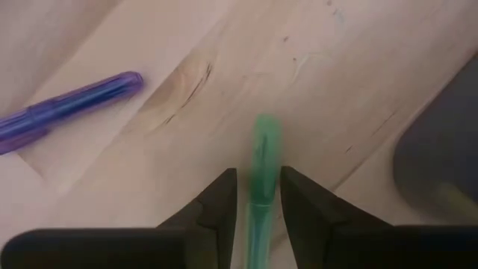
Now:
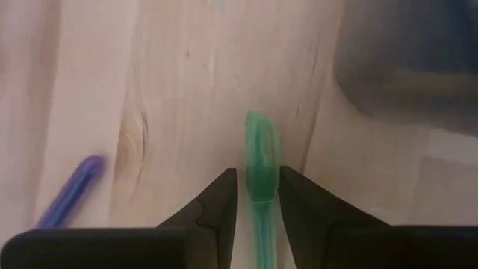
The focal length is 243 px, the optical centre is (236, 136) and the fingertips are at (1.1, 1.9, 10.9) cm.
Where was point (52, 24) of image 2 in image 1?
out of view
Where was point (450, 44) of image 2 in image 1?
out of view
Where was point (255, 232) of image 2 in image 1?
[249, 236]
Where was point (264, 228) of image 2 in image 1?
[258, 233]
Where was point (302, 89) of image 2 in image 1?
[362, 137]
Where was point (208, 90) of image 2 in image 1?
[285, 83]
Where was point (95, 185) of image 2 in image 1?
[119, 102]
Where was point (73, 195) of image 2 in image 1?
[85, 102]
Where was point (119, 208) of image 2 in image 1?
[129, 137]
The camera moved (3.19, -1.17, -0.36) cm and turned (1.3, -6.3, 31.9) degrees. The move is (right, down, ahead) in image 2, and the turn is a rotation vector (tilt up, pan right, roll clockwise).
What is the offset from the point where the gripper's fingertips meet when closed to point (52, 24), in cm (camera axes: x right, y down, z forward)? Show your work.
Same point in image 1: out of view, so can't triangulate
Estimated depth ~ 12.5 cm
Right of the camera = (x - centre x) * depth / focal length = (52 - 236) * 12.5 / 243 = -9.5 cm
Down from the camera = (y - centre y) * depth / focal length = (24 - 136) * 12.5 / 243 = -5.8 cm
Offset = (right, down, depth) - fingertips = (-9.5, -5.8, 12.5) - (1.1, 1.9, 10.9) = (-10.6, -7.7, 1.6) cm
Between the fingers? no
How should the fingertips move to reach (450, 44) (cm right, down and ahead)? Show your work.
Same point in image 1: out of view, so can't triangulate
Estimated depth ~ 9.6 cm
Right of the camera = (x - centre x) * depth / focal length = (450 - 236) * 9.6 / 243 = 8.5 cm
Down from the camera = (y - centre y) * depth / focal length = (44 - 136) * 9.6 / 243 = -3.6 cm
Offset = (right, down, depth) - fingertips = (8.5, -3.6, 9.6) - (1.1, 1.9, 10.9) = (7.4, -5.5, -1.3) cm
Between the fingers? no
